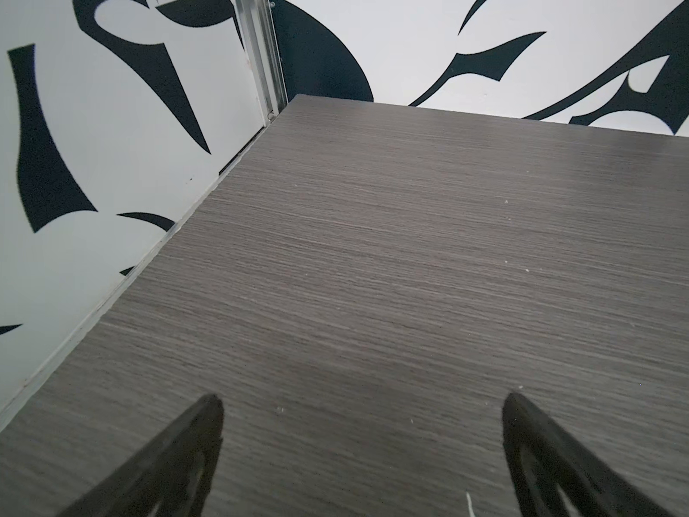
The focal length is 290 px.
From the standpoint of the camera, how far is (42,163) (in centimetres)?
21.5

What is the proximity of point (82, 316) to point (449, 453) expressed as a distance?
1.008 ft

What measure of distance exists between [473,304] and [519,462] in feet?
0.410

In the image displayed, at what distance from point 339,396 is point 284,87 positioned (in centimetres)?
44.7

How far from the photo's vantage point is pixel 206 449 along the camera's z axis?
0.294 ft

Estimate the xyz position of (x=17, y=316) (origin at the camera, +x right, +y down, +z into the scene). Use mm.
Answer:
(-238, 39, 219)

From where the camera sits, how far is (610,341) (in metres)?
0.178

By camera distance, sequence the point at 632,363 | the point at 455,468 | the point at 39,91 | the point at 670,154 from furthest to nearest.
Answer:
the point at 670,154, the point at 39,91, the point at 632,363, the point at 455,468

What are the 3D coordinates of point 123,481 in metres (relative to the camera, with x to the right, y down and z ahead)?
(-0.047, 0.044, 0.064)

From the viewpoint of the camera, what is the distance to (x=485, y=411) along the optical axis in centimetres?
15.8

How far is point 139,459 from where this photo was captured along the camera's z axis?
0.226 feet

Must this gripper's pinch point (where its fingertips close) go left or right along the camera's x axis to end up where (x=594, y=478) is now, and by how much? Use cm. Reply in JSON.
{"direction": "right", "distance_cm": 5.0}

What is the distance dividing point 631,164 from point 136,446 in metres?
0.484

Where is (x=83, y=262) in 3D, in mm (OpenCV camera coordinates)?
(-222, 3, 254)

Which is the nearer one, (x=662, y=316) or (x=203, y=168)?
(x=662, y=316)

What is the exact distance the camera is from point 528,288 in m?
0.207

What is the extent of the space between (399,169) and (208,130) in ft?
0.782

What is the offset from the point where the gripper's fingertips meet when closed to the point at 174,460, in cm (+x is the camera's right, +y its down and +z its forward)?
(-4.5, -0.1, -2.0)

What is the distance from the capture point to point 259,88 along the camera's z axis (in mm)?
421

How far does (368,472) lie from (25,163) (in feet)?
0.950

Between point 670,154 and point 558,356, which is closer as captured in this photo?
point 558,356

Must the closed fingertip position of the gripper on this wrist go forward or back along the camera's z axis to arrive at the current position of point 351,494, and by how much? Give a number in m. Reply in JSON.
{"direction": "forward", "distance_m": 0.045}

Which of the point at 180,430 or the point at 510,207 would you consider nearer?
the point at 180,430

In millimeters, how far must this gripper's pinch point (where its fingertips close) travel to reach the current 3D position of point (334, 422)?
73

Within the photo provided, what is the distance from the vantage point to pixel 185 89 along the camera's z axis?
31.6 cm

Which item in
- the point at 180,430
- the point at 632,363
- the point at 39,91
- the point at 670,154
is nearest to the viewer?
the point at 180,430

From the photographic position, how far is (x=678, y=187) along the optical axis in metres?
0.273
